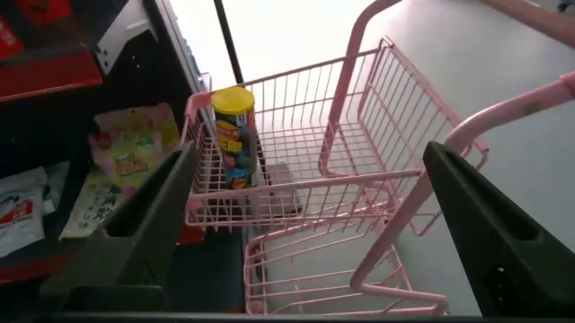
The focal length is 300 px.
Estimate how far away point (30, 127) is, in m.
0.776
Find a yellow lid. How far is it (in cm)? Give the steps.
Location: (232, 99)
Edges: (212, 100), (253, 100)
Apparent span = 253 - 212 = 41 px
True span ≈ 6.6 cm
Depth = focal length · true span / apparent span = 300 · 6.6 / 41 = 48.3 cm
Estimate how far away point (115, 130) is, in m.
0.687
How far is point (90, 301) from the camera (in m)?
0.062
